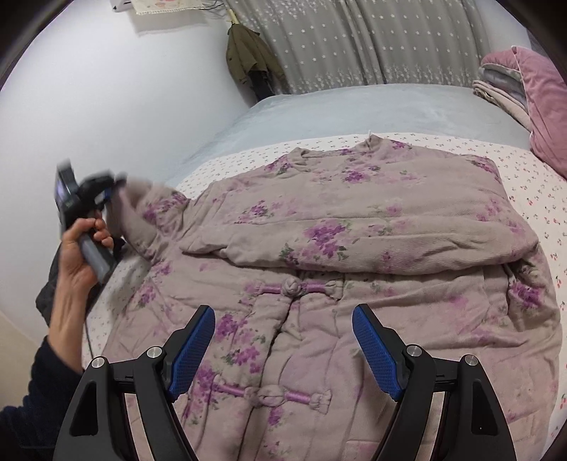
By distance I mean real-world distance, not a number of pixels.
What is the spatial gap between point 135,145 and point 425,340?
1.697 meters

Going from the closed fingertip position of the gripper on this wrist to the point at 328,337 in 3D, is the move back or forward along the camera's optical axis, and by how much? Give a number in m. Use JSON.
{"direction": "forward", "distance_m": 0.033}

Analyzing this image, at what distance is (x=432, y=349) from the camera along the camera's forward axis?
0.375 feet

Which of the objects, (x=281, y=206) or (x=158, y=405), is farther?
(x=281, y=206)

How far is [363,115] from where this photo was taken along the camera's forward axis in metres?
0.557

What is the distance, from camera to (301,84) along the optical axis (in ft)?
5.784

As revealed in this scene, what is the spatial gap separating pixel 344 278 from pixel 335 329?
48 mm

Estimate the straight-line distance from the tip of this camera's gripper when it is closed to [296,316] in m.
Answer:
0.069

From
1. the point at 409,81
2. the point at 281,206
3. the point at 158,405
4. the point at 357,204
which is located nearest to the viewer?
the point at 158,405

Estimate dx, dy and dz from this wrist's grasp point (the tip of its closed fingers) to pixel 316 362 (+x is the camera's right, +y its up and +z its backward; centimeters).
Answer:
(2.3, -5.1, -2.1)

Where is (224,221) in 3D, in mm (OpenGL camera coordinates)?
(-99, 45, -346)

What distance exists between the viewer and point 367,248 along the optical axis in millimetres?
170

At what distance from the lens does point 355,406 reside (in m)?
0.112

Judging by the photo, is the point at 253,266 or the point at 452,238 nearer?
the point at 452,238

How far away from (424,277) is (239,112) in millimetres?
2252

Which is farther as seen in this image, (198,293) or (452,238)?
(198,293)

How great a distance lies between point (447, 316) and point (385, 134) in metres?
0.457

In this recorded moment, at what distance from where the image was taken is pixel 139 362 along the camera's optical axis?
2.40 inches

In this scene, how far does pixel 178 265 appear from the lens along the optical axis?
0.320 meters

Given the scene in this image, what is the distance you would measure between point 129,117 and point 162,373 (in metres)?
1.695

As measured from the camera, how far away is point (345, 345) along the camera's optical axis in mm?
151

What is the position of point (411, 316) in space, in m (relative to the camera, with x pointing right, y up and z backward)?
(0.096, -0.052, -0.141)

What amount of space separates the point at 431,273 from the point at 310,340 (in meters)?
0.111

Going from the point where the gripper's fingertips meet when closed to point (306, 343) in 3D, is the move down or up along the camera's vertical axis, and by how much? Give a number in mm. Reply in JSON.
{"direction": "down", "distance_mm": 42}

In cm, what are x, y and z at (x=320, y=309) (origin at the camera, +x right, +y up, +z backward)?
(3.1, -5.3, -18.5)

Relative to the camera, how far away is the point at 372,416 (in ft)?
0.331

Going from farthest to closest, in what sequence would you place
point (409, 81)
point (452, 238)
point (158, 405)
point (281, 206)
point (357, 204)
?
1. point (409, 81)
2. point (281, 206)
3. point (357, 204)
4. point (452, 238)
5. point (158, 405)
